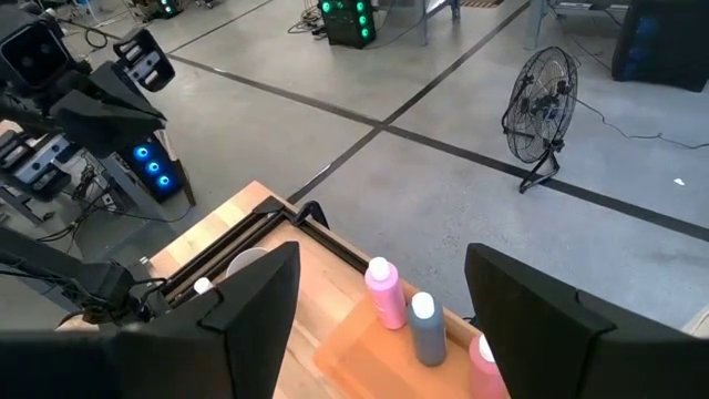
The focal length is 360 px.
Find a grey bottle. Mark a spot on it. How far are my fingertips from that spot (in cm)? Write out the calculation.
Where the fingertips would meet: pixel (387, 258), depth ≈ 10.9 cm
Grey bottle: pixel (427, 321), depth ≈ 46.3 cm
Forward = object depth - fingertip depth = 46.3 - 10.9 = 35.4 cm
Right of the fingertips ≈ 8.5 cm
Down from the fingertips ≈ 14.3 cm
Straight-line distance = √(forward² + right² + down²) = √(35.4² + 8.5² + 14.3²) = 39.1 cm
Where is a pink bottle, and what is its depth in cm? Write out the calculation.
Position in the image: (382, 282)
Edge pixels: (372, 296), (401, 289)
Apparent span = √((401 - 372)² + (296 - 289)²) = 30 px
Real span ≈ 4.5 cm
Distance = focal length · real span / apparent span = 360 · 4.5 / 30 = 54.0 cm
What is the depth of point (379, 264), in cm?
51.5
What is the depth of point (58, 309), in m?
1.92
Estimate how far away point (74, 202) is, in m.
2.25
